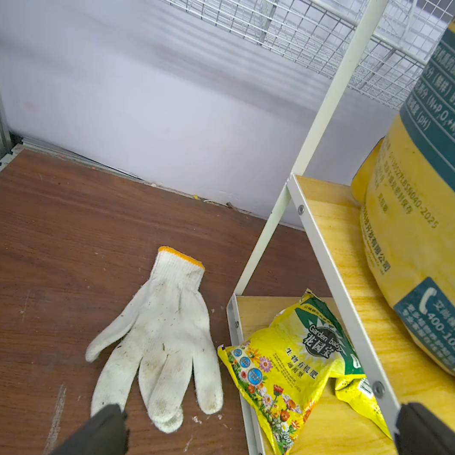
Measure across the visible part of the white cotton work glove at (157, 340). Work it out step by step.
True span ≈ 12.6 cm
Opposite edges: (86, 351), (210, 333)
Span in pixels = √((210 − 86)² + (351 − 333)²) = 125 px
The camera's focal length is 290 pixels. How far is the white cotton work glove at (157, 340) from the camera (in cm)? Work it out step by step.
Depth = focal length × true span ÷ span in pixels = 290 × 12.6 ÷ 125 = 29.2 cm
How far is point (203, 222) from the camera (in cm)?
47.6
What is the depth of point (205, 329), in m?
0.349
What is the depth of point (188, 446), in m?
0.275
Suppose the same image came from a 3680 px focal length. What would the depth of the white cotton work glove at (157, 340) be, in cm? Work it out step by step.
Depth = focal length × true span ÷ span in pixels = 3680 × 12.6 ÷ 125 = 370.9 cm
